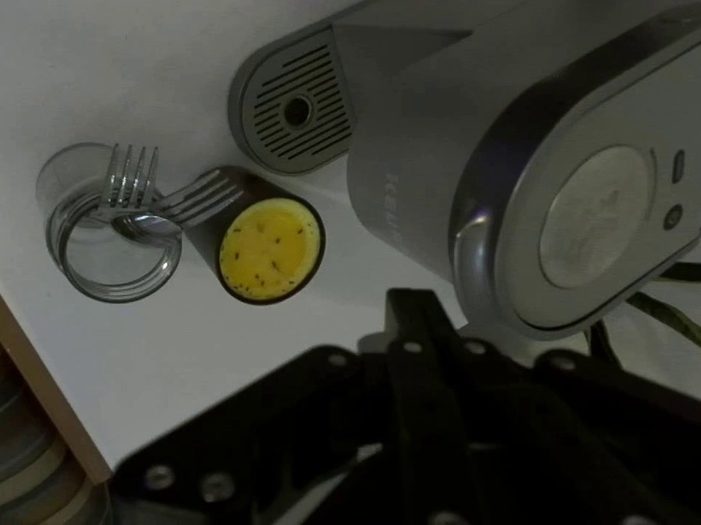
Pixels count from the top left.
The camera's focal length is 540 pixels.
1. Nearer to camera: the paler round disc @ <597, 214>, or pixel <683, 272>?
the paler round disc @ <597, 214>
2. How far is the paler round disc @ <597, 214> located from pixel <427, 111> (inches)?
3.4in
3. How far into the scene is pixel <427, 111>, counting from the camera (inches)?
9.8in
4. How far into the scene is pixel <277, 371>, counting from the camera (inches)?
4.5in
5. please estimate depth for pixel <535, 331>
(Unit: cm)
23.7cm
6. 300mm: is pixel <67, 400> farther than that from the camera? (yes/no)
yes
